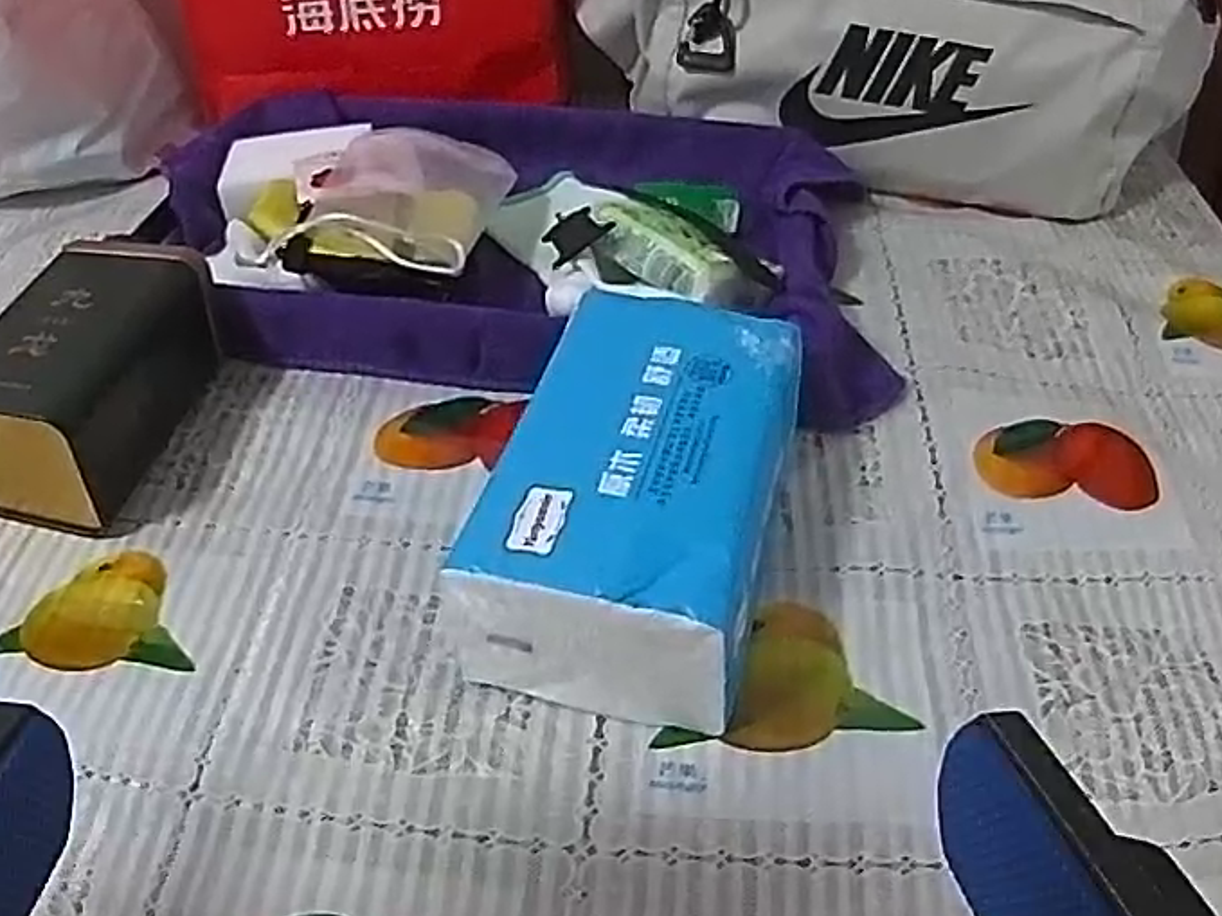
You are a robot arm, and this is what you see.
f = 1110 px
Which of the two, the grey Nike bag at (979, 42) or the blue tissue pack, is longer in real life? The grey Nike bag
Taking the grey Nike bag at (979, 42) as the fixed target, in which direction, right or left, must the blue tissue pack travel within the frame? Right
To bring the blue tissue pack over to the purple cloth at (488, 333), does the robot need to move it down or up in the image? Up
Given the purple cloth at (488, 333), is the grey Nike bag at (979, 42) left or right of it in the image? Right
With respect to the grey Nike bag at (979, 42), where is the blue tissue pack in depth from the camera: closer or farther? Closer
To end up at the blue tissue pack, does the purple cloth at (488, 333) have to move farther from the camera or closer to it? Closer
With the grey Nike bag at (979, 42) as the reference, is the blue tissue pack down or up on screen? Down
